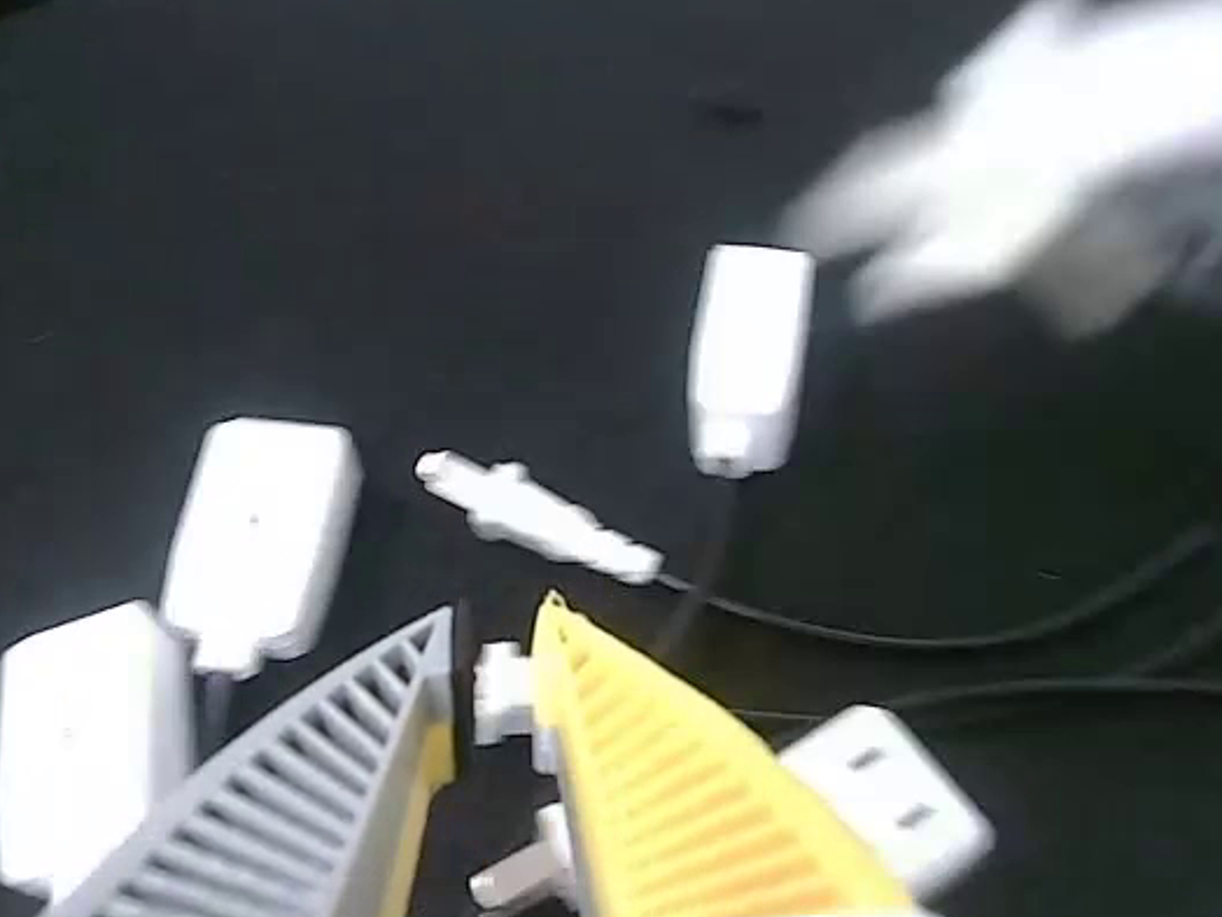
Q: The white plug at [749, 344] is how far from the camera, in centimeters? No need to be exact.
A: 25 centimeters
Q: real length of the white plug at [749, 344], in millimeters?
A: 59 millimeters
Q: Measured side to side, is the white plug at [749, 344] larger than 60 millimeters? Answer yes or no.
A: No
